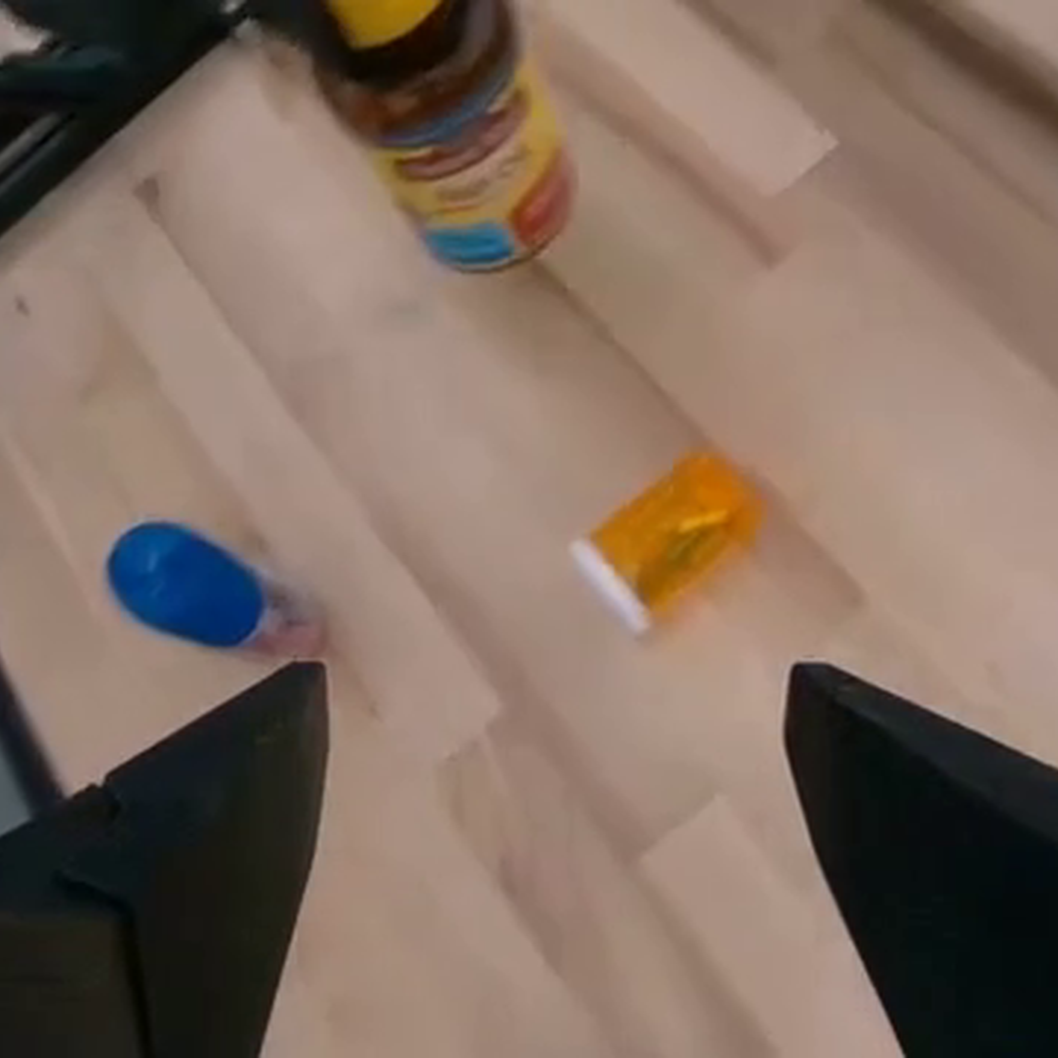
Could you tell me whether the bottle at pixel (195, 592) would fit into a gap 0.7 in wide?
no
